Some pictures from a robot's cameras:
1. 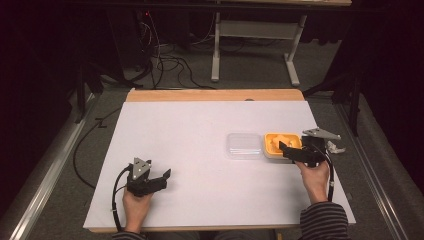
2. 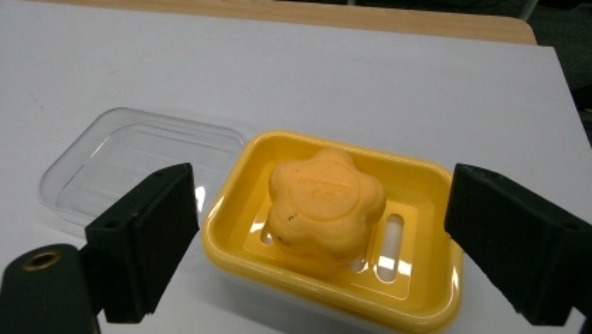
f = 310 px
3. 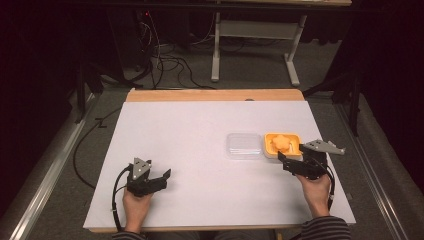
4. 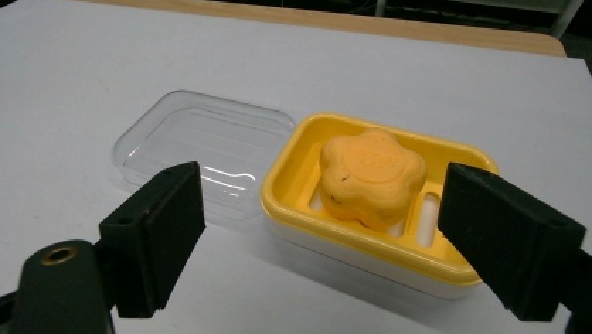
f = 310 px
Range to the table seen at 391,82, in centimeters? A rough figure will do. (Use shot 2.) 28
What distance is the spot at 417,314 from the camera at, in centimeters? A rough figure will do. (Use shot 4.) 17
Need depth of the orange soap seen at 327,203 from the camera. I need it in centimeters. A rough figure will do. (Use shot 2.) 15
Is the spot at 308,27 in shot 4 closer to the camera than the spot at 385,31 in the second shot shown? No.
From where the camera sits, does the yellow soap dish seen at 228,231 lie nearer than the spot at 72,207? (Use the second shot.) Yes.
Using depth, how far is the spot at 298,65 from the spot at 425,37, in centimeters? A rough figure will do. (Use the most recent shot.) 17
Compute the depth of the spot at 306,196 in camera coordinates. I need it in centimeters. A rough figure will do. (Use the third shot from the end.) 16
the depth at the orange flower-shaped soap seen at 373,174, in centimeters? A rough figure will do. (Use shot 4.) 17
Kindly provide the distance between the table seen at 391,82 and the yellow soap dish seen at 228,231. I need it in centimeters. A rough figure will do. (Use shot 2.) 20
